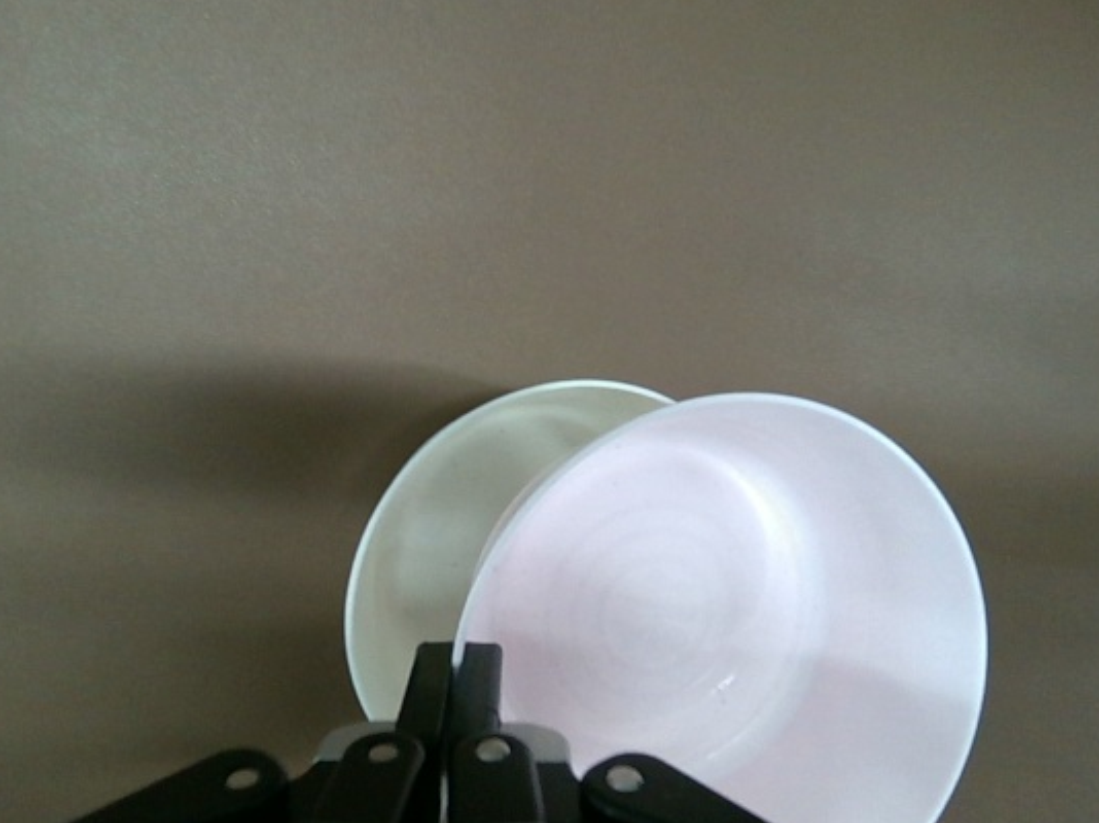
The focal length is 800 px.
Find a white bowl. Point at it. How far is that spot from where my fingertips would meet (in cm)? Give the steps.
Where the fingertips would meet: pixel (456, 691), depth ≈ 16.4 cm
White bowl: pixel (429, 546), depth ≈ 23.6 cm
Ahead = object depth - fingertip depth = 23.6 - 16.4 = 7.2 cm
Right of the fingertips ≈ -1.3 cm
Down from the fingertips ≈ -1.6 cm
Straight-line distance = sqrt(ahead^2 + right^2 + down^2) = sqrt(7.2^2 + (-1.3)^2 + (-1.6)^2) = 7.5 cm
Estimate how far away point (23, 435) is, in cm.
20.4
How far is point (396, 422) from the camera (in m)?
0.230
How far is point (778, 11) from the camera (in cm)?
24.6
